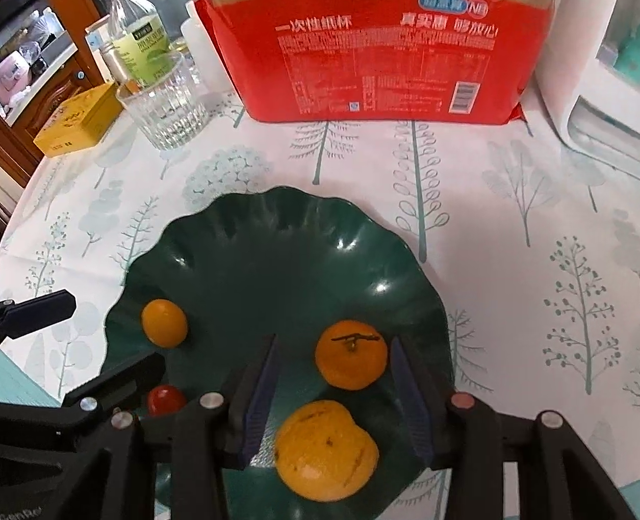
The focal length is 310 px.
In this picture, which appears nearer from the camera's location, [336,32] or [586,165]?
[336,32]

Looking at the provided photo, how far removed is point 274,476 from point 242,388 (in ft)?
0.41

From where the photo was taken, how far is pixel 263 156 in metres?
0.28

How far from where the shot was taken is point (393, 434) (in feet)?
0.50

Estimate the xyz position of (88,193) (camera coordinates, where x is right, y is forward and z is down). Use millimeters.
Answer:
(-288, 303, -82)

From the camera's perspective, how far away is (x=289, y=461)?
128mm

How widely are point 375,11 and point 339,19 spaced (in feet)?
0.09

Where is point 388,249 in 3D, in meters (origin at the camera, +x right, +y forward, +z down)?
(0.043, 0.193, -0.007)

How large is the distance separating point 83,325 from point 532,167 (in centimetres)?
45.0

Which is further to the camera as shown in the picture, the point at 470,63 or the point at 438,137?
the point at 438,137

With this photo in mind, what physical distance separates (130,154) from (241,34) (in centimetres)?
22.3

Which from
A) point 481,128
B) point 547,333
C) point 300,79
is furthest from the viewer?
point 481,128

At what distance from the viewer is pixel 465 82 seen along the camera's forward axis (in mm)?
213

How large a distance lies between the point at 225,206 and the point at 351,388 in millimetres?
156

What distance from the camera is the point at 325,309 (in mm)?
201

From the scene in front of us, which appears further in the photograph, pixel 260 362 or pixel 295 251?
pixel 295 251

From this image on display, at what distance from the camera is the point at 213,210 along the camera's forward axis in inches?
8.91

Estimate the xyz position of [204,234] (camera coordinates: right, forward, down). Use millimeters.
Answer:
(-88, 226, -19)

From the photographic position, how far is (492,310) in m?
0.19

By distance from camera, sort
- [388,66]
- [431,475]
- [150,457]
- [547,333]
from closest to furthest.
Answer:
1. [150,457]
2. [431,475]
3. [547,333]
4. [388,66]

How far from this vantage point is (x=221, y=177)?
273 millimetres

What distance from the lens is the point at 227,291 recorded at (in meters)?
0.22

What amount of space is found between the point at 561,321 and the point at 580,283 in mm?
40
